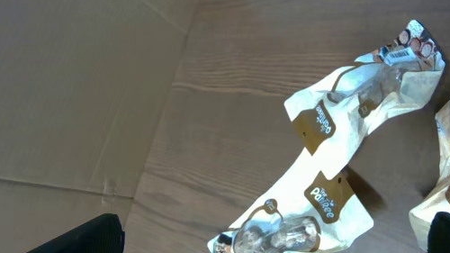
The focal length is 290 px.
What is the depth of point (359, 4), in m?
0.479
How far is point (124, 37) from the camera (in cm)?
56.4
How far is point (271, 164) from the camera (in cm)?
47.1
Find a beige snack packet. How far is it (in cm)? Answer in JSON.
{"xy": [377, 88], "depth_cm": 38.9}
